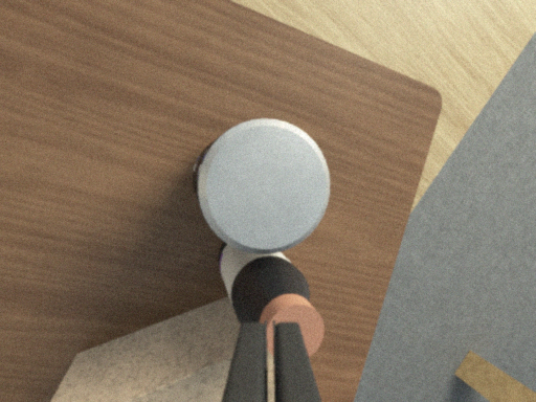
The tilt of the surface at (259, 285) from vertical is 22°.
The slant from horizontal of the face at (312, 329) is 0°.
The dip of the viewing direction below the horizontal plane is 74°.
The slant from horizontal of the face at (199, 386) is 0°.
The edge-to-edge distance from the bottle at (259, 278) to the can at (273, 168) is 0.008 metres.
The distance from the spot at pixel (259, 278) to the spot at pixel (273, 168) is 0.063 metres.
